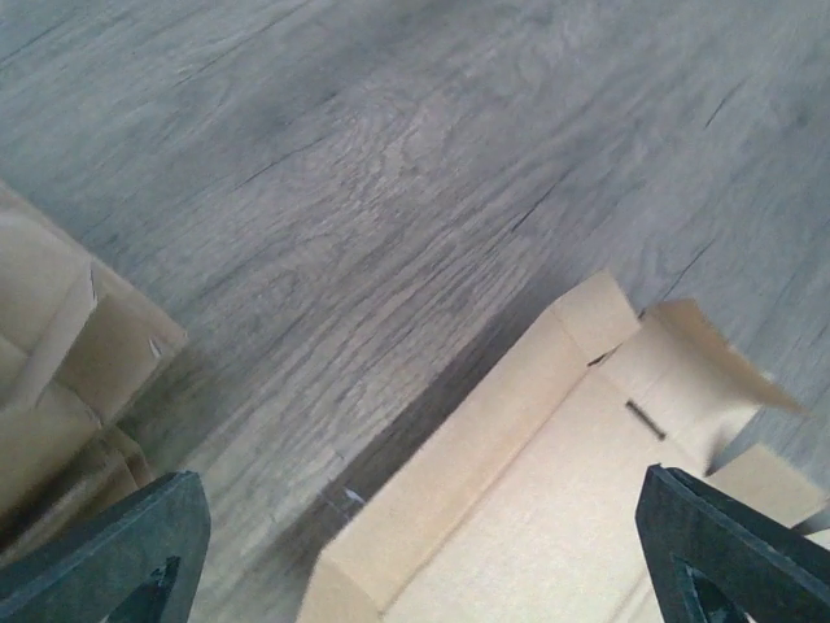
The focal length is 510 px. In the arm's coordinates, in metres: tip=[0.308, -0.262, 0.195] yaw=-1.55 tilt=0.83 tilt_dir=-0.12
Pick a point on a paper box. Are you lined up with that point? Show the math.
Paper box: at (506, 519)
Spot straight below the gripper: (375, 512)
Gap right in the image ≈ 0.072 m
Gap up in the image ≈ -0.003 m
Image right, in the arm's axes = (cos(yaw), sin(yaw)) = (cos(-1.55), sin(-1.55)) = (0.021, -1.000)
Image up, in the arm's axes = (-sin(yaw), cos(yaw)) = (1.000, 0.021)
Move = gap right × image right + gap up × image up = 0.072 × (0.021, -1.000) + (-0.003) × (1.000, 0.021) = (-0.001, -0.072) m
New position = tip + move = (0.308, -0.262) + (-0.001, -0.072) = (0.307, -0.334) m
Length of the move = √((-0.001)² + (-0.072)²) = 0.072 m
Lined up (within 0.02 m)? 0.072 ≥ 0.02, so no
